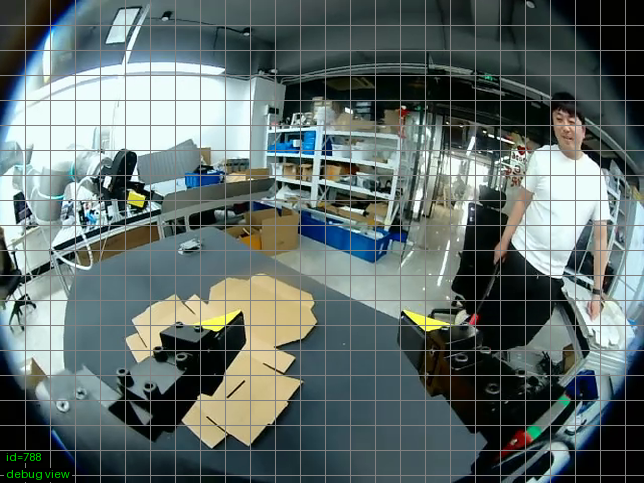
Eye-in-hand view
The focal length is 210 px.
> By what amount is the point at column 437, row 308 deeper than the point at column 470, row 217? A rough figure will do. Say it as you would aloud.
Twenty-six centimetres
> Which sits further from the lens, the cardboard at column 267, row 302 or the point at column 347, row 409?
The cardboard at column 267, row 302
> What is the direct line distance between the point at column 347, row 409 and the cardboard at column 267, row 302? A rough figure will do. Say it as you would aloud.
Twenty-nine centimetres
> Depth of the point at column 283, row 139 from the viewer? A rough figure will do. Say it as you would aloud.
Three hundred forty-three centimetres
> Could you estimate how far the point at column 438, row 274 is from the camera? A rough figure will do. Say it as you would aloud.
Two hundred eight centimetres
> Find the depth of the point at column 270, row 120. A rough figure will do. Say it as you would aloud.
Three hundred twenty-four centimetres
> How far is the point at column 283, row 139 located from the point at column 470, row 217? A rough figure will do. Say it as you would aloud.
Three hundred twenty-five centimetres
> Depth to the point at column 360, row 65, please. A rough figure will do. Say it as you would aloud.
Two hundred thirty-four centimetres
